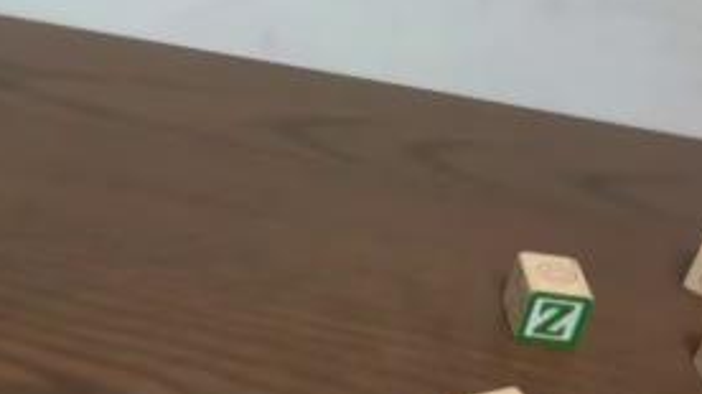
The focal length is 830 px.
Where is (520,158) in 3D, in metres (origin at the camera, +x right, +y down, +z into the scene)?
(0.108, -0.025, 0.539)

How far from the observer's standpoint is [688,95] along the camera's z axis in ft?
1.97

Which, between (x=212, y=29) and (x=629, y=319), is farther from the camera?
(x=212, y=29)

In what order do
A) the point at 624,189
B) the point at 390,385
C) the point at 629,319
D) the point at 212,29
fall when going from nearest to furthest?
1. the point at 390,385
2. the point at 629,319
3. the point at 624,189
4. the point at 212,29

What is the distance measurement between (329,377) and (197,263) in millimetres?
91

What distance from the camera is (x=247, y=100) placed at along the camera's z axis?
21.36 inches

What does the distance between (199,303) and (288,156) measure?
147 mm

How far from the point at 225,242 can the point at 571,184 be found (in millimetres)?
234

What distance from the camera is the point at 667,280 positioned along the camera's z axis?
45.1 cm

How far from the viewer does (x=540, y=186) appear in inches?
20.24

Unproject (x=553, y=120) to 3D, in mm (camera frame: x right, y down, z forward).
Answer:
(144, -55, 600)

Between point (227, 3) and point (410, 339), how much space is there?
0.31 metres

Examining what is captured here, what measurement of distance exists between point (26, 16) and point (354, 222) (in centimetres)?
31.4

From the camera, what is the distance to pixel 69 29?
588 mm

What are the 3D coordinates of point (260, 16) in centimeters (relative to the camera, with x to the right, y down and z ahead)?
(-6.4, -12.8, 58.3)

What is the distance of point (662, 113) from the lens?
609mm

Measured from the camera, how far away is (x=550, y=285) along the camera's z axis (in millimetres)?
374

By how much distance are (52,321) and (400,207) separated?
0.20 metres

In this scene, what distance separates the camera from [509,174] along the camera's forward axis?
0.52 m

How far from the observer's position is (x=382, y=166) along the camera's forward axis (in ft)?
1.64

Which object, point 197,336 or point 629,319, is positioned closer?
point 197,336

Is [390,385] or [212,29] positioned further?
[212,29]

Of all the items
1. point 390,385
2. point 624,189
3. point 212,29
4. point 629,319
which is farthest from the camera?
point 212,29
